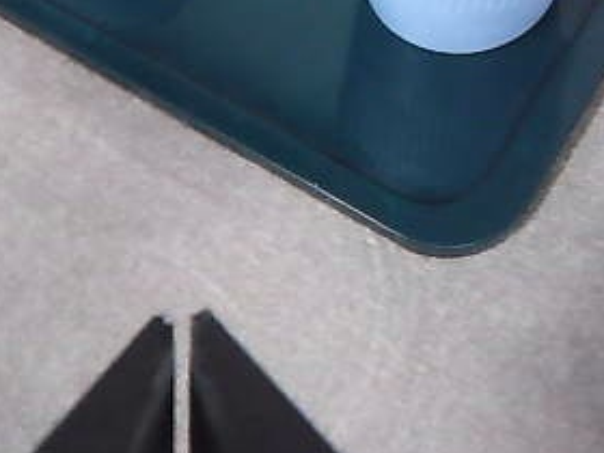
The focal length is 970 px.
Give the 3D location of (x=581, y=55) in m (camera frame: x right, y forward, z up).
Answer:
(0.078, 0.281, 0.048)

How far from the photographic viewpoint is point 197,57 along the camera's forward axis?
0.294 meters

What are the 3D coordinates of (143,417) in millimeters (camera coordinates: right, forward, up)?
(-15, 95, -18)

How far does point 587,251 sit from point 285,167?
83mm

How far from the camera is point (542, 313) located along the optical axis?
0.269m

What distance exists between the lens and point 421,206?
0.897 ft

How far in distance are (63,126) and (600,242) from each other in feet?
0.516

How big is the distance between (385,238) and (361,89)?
4.4cm

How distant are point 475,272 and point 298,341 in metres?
0.051

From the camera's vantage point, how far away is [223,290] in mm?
277

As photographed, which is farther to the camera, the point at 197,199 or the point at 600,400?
the point at 197,199

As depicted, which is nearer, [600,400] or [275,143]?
[600,400]

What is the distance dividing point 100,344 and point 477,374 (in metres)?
0.102

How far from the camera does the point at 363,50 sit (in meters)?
0.290

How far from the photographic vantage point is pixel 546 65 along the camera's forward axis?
28.4 cm

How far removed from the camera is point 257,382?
4.09 inches

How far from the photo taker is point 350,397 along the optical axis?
0.266 meters

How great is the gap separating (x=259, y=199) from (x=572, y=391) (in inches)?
3.74

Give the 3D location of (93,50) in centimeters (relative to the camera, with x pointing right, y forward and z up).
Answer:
(-6.5, 29.6, 5.5)

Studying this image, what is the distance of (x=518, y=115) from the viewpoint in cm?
28.0
